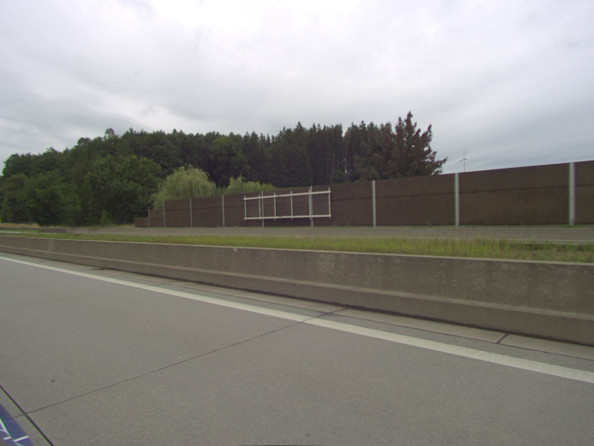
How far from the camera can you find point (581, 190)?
20.6 metres

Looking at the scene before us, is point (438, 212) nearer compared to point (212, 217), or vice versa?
point (438, 212)

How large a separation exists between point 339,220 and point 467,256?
2467 centimetres

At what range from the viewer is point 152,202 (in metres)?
64.4

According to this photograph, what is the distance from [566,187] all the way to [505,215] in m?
3.29

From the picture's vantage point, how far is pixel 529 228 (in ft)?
67.9

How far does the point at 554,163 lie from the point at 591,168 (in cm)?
168

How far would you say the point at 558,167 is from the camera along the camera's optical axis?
69.6 feet

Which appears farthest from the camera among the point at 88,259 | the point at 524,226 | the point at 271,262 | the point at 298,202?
the point at 298,202

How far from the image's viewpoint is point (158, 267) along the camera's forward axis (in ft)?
35.9

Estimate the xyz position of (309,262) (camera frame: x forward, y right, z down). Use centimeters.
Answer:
(746, 24, 77)

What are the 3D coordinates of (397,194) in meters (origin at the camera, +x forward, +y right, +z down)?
(27.16, 7.24, -1.97)

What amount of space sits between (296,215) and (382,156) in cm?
896

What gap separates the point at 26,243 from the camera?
19.9 m

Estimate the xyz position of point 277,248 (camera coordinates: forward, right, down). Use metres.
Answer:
(8.12, -0.44, 0.54)

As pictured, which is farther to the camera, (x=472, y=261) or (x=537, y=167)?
(x=537, y=167)

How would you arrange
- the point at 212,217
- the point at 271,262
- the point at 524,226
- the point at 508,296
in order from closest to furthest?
the point at 508,296 < the point at 271,262 < the point at 524,226 < the point at 212,217

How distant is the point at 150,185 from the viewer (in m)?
67.5

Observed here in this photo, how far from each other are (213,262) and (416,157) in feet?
79.9

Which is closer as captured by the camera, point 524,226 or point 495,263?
point 495,263

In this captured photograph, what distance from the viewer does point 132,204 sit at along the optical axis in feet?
210

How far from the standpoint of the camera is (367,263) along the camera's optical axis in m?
6.68

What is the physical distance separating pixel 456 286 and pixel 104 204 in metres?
73.8
